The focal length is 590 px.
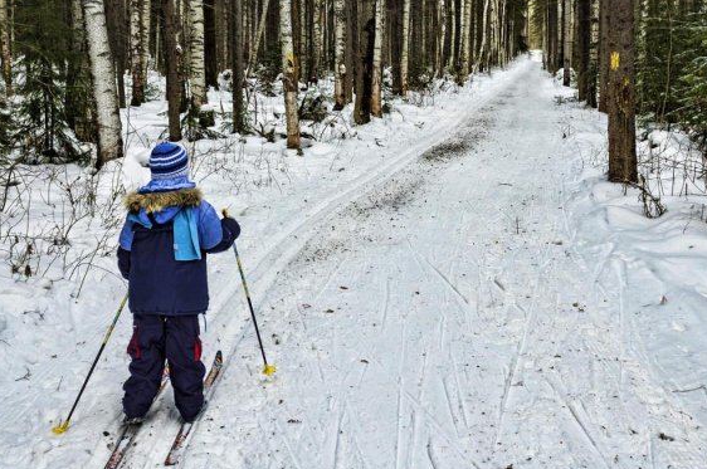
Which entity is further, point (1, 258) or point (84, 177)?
point (84, 177)

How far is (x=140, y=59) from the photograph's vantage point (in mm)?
18725

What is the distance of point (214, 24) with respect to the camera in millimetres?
19218

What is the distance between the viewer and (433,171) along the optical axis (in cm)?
1124

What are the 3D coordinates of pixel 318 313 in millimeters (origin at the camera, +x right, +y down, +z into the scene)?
(-315, 716, 5427)

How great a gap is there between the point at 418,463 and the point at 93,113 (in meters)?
10.0

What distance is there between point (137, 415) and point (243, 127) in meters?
10.8

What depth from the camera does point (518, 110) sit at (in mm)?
20586

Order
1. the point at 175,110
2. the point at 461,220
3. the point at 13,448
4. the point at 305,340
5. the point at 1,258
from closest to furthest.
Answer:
the point at 13,448, the point at 305,340, the point at 1,258, the point at 461,220, the point at 175,110

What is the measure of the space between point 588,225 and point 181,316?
5.60 m

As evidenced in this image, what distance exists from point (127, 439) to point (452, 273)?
12.1ft

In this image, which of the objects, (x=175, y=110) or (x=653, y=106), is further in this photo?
(x=653, y=106)

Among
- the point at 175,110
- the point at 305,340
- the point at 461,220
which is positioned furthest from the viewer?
the point at 175,110

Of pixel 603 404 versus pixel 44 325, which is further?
pixel 44 325

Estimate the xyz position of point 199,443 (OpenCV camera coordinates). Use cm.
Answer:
(-93, 126, 366)

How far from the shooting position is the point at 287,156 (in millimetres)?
12112

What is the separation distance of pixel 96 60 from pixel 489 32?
144 feet

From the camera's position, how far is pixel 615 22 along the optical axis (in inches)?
344

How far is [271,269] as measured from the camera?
646 centimetres

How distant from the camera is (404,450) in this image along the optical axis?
140 inches

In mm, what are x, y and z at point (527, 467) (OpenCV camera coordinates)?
(986, 1312, 3408)

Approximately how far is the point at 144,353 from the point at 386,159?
9.19m

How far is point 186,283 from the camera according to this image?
12.7 ft
